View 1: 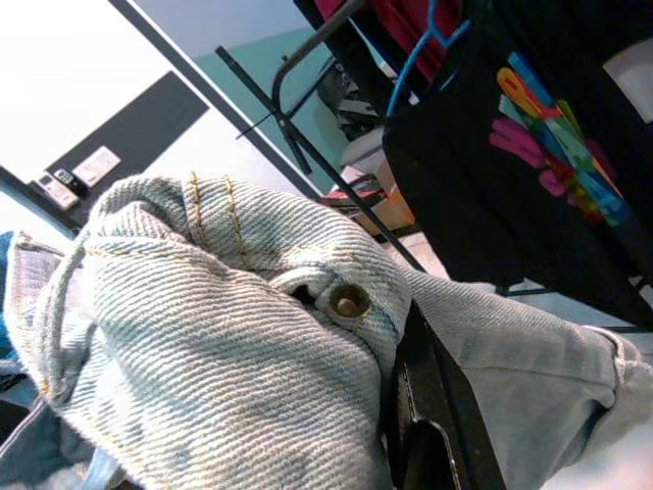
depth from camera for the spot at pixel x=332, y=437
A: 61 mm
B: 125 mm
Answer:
A: 61 mm
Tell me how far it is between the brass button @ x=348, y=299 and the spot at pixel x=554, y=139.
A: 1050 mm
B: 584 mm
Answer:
B: 584 mm
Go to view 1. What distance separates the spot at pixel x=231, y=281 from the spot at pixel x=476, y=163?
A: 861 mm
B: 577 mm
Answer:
B: 577 mm
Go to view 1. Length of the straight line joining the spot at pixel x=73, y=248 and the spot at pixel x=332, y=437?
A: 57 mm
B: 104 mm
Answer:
A: 57 mm
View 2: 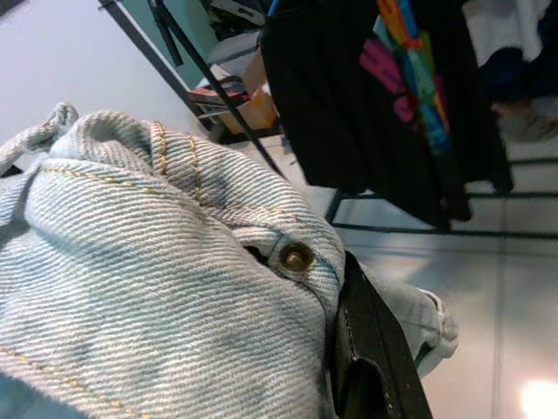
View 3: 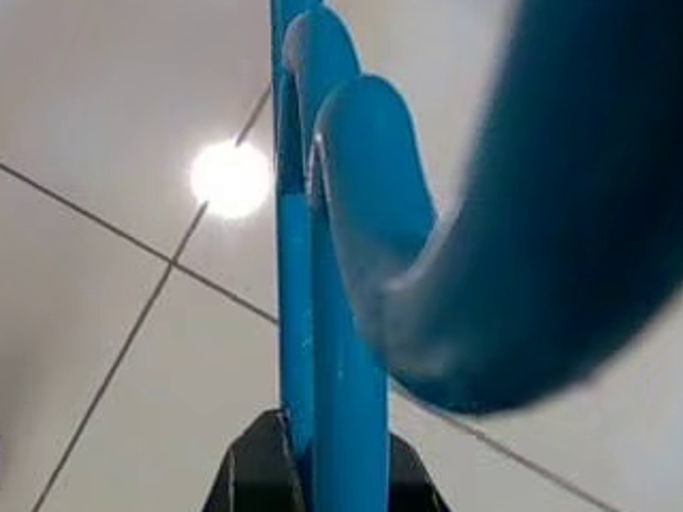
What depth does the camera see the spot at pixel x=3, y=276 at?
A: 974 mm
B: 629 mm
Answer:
B: 629 mm
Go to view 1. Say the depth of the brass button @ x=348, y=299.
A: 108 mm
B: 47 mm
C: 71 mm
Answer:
C: 71 mm
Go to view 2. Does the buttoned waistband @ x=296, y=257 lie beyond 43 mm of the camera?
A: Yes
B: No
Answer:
A: Yes
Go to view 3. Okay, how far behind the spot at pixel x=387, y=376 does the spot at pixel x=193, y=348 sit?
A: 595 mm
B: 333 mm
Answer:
A: 595 mm
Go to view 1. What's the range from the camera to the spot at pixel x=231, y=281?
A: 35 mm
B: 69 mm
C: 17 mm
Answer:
B: 69 mm
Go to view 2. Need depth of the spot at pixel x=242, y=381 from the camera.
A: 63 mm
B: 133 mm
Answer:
A: 63 mm
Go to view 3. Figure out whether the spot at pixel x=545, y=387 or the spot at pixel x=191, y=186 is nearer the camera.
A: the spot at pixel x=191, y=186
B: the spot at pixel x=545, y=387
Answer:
B: the spot at pixel x=545, y=387
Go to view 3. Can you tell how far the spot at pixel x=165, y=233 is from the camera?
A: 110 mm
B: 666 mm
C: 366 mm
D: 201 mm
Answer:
B: 666 mm
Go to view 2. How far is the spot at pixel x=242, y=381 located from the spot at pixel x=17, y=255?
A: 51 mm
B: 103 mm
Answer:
A: 51 mm
